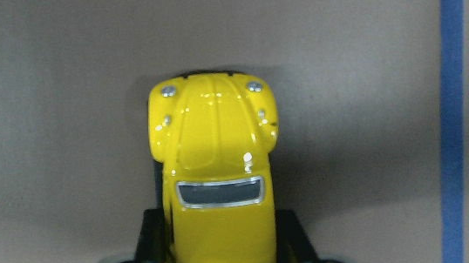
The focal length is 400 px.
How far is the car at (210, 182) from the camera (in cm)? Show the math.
True size ≈ 3.8 cm
Edges: (161, 183), (272, 182)
Size in pixels = √((272 − 161)² + (183 − 182)²) = 111 px
Distance from the camera = focal length × true size / size in pixels = 400 × 3.8 / 111 = 13.7 cm
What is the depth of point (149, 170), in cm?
17.0
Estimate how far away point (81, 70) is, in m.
0.164
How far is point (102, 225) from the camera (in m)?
0.171
